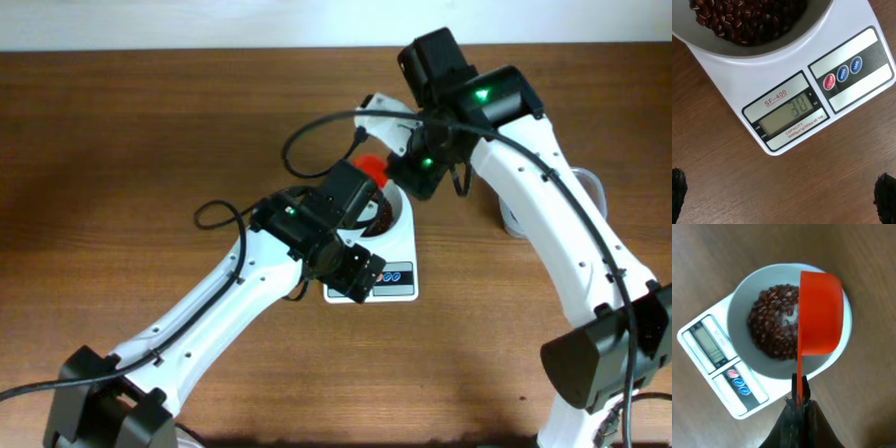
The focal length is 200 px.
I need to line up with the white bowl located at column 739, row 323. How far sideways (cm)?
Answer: It comes to 7.6 cm left.
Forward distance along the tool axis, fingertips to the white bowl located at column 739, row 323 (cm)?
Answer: About 14.1 cm along the axis.
